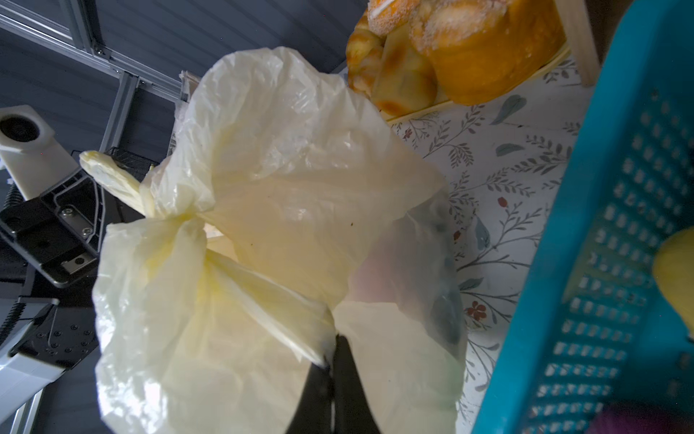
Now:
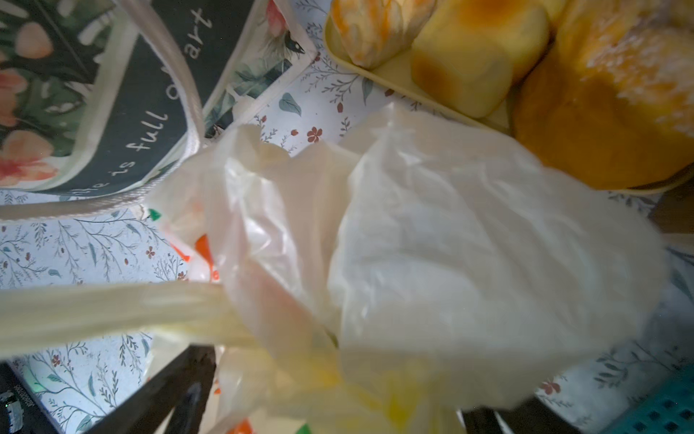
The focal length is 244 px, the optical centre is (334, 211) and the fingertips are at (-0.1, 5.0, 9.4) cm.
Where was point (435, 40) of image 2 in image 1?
[378, 91]
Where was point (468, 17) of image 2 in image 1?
[388, 71]
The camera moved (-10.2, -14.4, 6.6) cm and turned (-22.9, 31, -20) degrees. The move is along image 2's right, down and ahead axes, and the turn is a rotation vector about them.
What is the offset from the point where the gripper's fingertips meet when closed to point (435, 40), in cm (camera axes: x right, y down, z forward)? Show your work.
Same point in image 1: (378, 91)
Lens distortion: small
With the camera's turn undone = (378, 91) rotated by (22.9, -31, 20) degrees = (310, -62)
Parallax in x = 310 - 435 = -125 px
Pixels from centre = 310 - 334 = -24 px
Depth = (focal length * move right - pixels from centre * move ahead) / parallax = (244 * (-10.2) - (-24) * 6.6) / (-125) = (-2488.8 - (-158.4)) / (-125) = -2330.4 / (-125) = 18.6 cm
Right of the camera ≈ 7.8 cm
Down from the camera ≈ -12.3 cm
Offset = (right, down, depth) - fingertips = (7.8, -12.3, 18.6) - (-0.1, 5.0, 9.4) = (7.9, -17.3, 9.2) cm
Between the fingers? no
